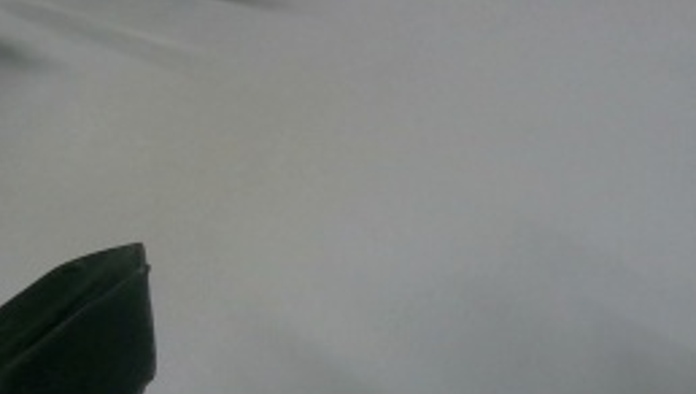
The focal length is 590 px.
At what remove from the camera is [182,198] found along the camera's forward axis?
0.247 m

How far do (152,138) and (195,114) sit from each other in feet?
0.077

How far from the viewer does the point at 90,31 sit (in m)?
0.391

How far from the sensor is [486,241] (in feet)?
0.633

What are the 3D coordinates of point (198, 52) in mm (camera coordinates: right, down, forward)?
(-83, -80, 336)

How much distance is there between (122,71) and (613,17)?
25.9 centimetres

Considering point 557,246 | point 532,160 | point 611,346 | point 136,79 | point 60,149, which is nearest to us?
point 611,346

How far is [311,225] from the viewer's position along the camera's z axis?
21.8cm

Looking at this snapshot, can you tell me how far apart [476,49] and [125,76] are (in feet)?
0.628

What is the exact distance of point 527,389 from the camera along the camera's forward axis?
0.153 m

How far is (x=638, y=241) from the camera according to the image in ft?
0.585

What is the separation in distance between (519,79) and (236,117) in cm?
13.0

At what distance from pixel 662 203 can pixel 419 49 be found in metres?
0.141

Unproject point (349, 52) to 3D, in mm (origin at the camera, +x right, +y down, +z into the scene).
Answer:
(1, -72, 300)

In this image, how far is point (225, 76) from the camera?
31.0cm

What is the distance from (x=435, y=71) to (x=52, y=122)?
0.200 meters

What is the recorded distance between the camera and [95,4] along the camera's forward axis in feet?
1.383

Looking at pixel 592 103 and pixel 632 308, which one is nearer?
pixel 632 308

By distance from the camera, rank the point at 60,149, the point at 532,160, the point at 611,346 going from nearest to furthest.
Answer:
the point at 611,346 → the point at 532,160 → the point at 60,149

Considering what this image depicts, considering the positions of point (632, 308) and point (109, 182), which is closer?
point (632, 308)

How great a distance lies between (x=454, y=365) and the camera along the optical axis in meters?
0.163

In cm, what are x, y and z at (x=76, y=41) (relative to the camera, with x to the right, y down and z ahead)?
(-17.0, -9.7, 38.4)

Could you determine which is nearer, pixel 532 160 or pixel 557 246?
pixel 557 246
